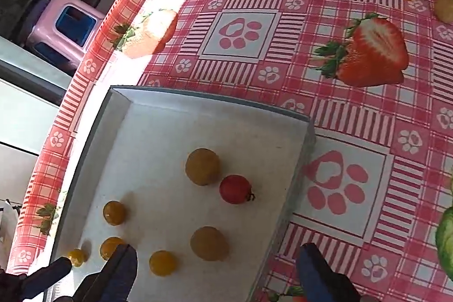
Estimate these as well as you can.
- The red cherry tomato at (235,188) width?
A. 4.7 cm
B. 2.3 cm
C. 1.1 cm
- B
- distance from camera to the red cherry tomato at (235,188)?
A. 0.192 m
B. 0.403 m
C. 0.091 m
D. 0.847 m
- A
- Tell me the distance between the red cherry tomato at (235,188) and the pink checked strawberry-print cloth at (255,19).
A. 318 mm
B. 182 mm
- B
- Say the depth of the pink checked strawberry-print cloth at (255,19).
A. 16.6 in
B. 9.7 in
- B
